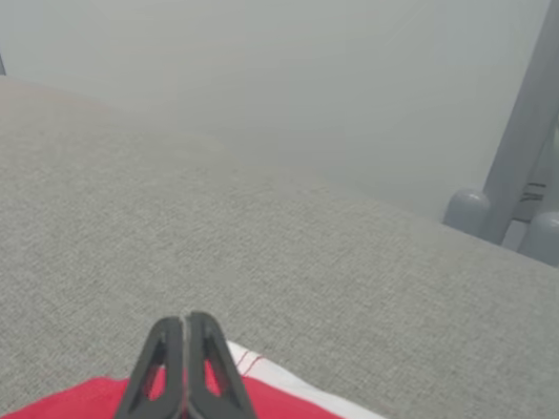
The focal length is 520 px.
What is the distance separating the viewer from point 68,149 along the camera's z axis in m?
0.35

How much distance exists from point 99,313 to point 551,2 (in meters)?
0.42

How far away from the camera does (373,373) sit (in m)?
0.21

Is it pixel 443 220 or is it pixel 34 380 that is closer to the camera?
pixel 34 380

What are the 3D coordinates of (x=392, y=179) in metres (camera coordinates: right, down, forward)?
(0.119, -0.032, 0.604)

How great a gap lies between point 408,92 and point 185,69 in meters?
0.30

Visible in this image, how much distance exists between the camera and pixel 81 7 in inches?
30.25

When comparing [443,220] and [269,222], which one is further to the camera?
[443,220]

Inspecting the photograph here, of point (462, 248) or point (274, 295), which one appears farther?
point (462, 248)

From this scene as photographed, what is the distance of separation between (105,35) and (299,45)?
34.3 centimetres

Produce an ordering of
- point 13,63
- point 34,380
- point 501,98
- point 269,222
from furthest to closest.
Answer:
point 13,63 → point 501,98 → point 269,222 → point 34,380

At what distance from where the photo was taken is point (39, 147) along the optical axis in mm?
344

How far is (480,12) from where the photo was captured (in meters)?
0.48

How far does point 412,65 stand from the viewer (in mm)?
530

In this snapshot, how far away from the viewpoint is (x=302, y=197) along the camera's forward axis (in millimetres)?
325

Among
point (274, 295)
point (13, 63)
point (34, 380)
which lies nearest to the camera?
point (34, 380)

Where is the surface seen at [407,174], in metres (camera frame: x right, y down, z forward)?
(0.132, -0.036, 0.591)

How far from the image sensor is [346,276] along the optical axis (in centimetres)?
26.0

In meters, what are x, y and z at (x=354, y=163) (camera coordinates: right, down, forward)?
(0.082, -0.052, 0.621)

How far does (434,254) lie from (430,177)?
303 millimetres

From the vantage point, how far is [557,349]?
238mm

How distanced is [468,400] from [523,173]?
0.37 meters

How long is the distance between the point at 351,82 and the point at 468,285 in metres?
0.35
